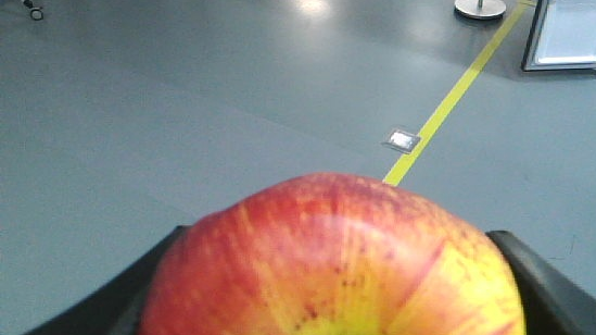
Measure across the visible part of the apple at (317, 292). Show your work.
Actual size ≈ 6.2 cm
Edge pixels: (149, 292), (517, 292)
Apparent size = 517 - 149 = 368 px
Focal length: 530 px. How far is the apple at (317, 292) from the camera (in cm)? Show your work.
Distance = focal length · actual size / apparent size = 530 · 6.2 / 368 = 8.9 cm
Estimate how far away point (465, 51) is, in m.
2.549
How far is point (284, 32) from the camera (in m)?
2.687
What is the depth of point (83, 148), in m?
1.938
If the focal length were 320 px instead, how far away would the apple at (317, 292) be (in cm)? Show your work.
Distance = focal length · actual size / apparent size = 320 · 6.2 / 368 = 5.4 cm
